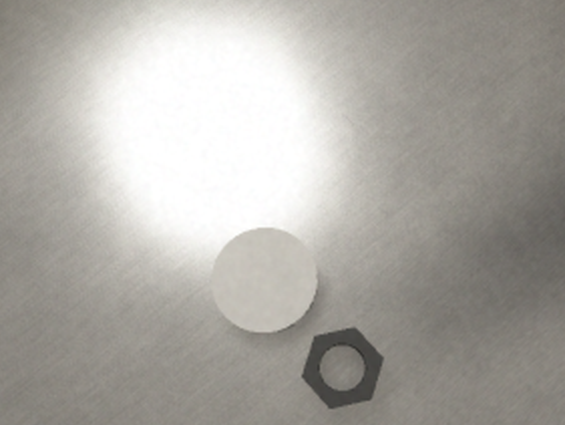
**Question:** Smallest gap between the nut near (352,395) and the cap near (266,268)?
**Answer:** 1.3cm.

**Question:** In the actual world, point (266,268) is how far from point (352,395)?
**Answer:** 8.2cm.

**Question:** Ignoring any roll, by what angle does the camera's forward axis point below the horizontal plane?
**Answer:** 75°.

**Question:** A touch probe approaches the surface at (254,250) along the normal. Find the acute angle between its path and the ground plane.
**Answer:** 90°.

